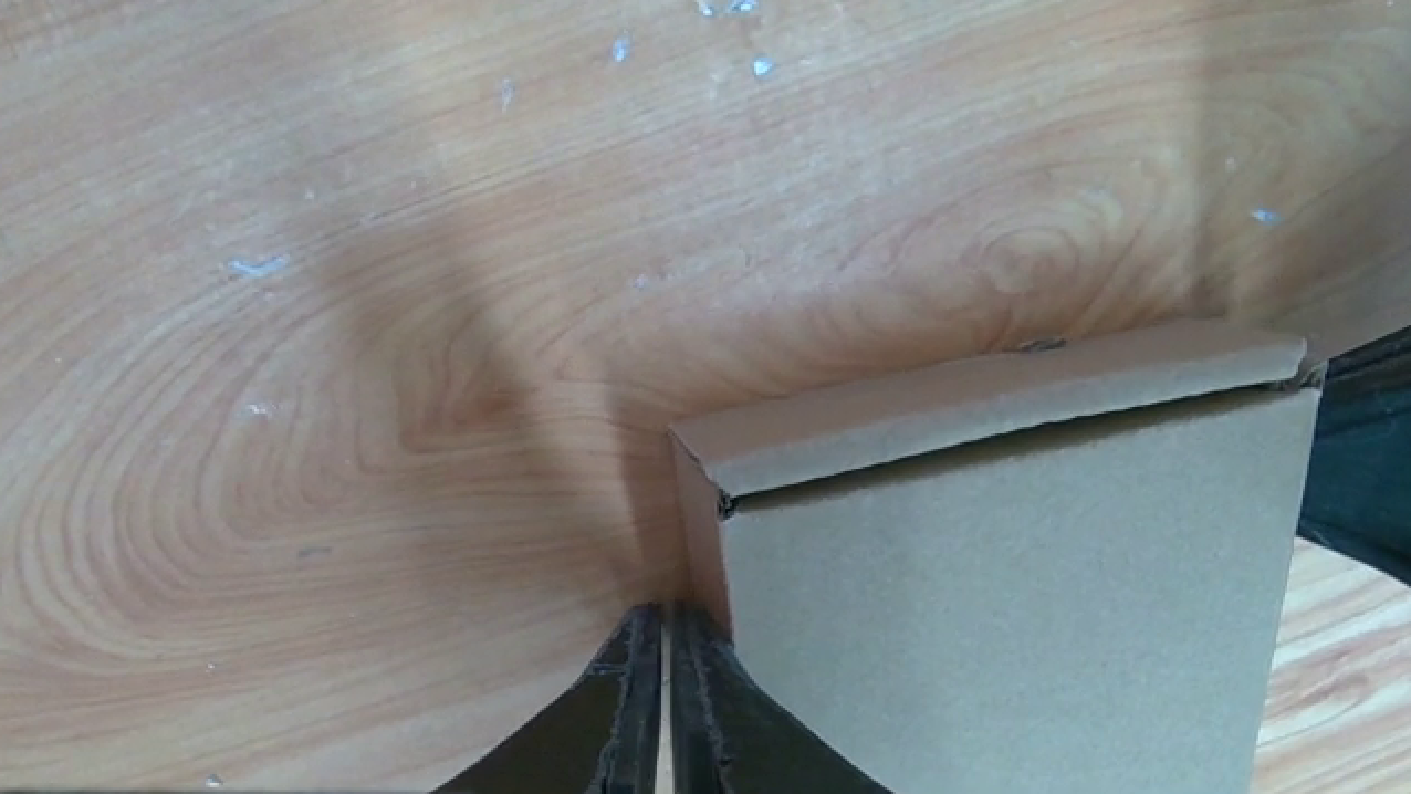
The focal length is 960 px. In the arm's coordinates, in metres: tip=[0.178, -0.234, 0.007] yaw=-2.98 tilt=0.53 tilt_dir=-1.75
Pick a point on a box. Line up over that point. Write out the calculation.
Box: pixel (991, 527)
Where the gripper would land: (662, 613)
Gap right in the picture ≈ 0.037 m
Gap up in the picture ≈ 0.024 m
Picture right, in the arm's axes = (cos(yaw), sin(yaw)) = (cos(-2.98), sin(-2.98)) = (-0.987, -0.161)
Picture up, in the arm's axes = (-sin(yaw), cos(yaw)) = (0.161, -0.987)
Move = gap right · picture right + gap up · picture up = 0.037 · (-0.987, -0.161) + 0.024 · (0.161, -0.987) = (-0.033, -0.030) m
New position = tip + move = (0.178, -0.234) + (-0.033, -0.030) = (0.145, -0.264) m
Distance to move = √((-0.033)² + (-0.030)²) = 0.045 m
Lined up before moving (within 0.02 m)? 0.045 ≥ 0.02, so no
